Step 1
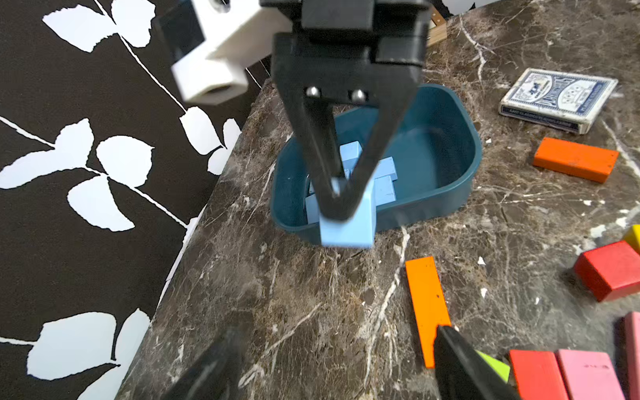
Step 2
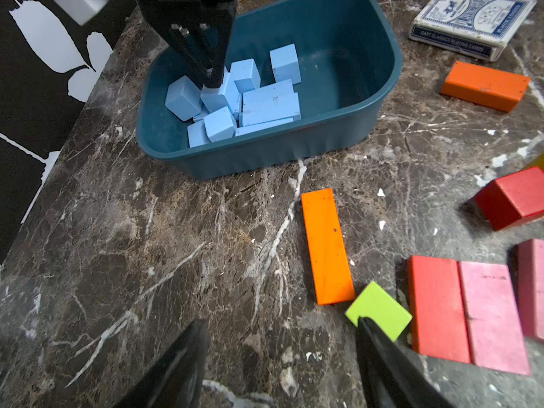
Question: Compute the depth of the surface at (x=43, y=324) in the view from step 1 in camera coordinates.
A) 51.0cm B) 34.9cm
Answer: B

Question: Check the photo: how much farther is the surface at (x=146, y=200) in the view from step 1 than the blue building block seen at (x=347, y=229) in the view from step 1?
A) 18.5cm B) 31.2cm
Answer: B

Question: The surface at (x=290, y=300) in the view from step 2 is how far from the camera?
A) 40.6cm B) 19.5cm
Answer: B

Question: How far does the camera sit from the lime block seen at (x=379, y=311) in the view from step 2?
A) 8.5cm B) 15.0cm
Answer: B

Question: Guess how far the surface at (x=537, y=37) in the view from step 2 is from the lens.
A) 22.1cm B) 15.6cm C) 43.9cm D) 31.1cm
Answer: A

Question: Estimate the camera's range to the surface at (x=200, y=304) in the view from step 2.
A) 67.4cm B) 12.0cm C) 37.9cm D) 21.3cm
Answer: D

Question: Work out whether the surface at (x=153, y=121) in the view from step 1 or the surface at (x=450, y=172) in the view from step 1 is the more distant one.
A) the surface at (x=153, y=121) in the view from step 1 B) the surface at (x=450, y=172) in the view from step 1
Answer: A

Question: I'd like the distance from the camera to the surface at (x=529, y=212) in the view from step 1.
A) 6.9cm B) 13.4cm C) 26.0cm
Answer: C

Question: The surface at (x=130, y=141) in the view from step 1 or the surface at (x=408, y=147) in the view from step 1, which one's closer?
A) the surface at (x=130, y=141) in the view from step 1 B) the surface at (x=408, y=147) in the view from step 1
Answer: B

